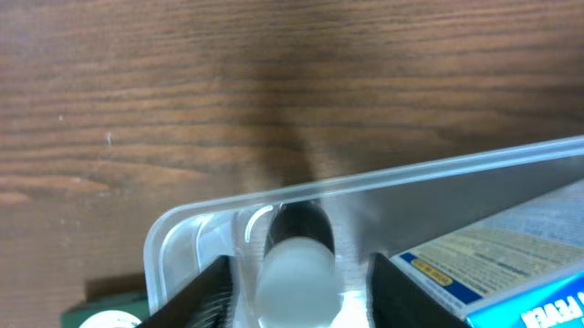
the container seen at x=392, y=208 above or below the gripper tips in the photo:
above
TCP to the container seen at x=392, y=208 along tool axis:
10.4 cm
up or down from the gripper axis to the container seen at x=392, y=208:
down
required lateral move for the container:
right
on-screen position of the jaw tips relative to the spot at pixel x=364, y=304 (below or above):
above
